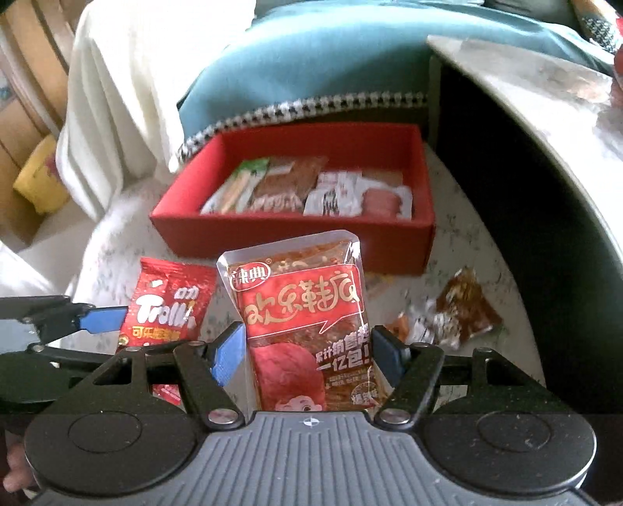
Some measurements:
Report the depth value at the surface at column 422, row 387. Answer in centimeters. 6.7cm
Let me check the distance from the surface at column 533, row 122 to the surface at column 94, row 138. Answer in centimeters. 59.5cm
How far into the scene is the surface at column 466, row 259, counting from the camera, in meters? 0.260m
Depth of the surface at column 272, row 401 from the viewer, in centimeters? 12.4cm
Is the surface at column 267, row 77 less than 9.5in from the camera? no
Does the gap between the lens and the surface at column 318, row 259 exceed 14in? no
